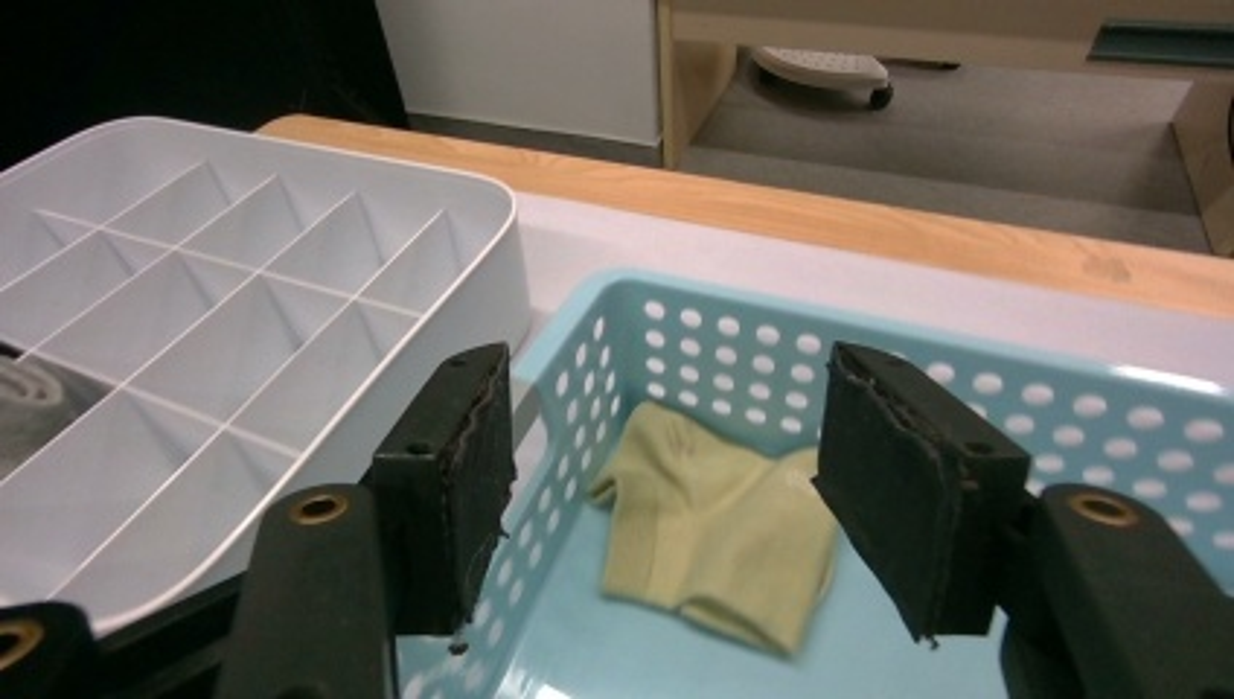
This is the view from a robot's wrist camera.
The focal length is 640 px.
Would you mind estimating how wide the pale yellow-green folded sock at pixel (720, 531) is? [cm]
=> Approx. 9.6 centimetres.
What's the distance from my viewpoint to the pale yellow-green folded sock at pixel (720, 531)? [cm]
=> Approx. 24.0 centimetres.
